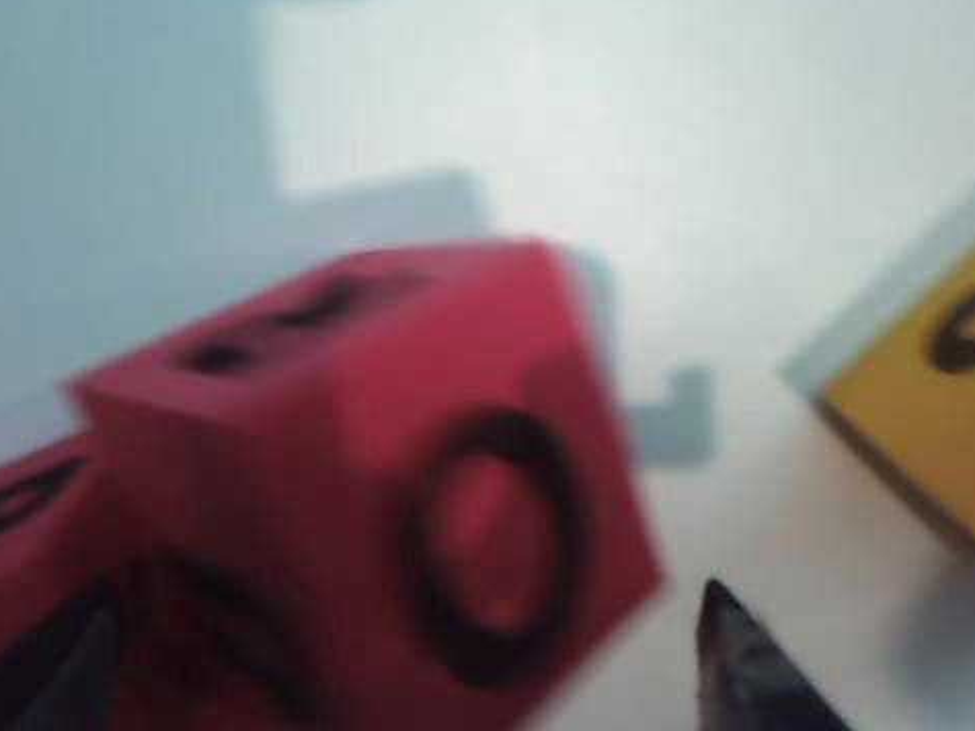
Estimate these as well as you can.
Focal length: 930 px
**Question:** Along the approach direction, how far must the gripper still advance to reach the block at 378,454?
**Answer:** 8mm

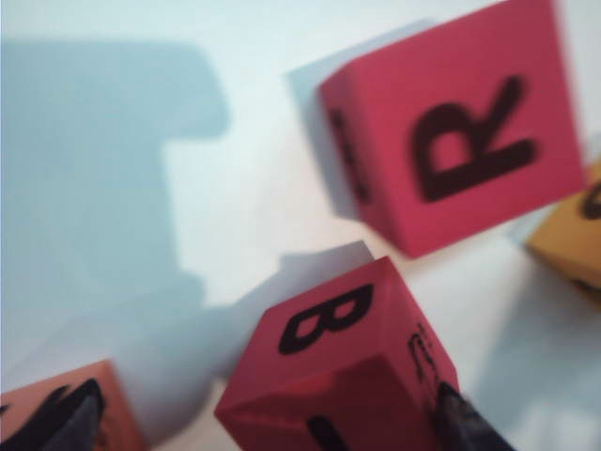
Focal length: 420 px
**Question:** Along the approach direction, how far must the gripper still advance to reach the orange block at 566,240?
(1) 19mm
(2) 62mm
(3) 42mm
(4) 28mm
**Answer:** 2

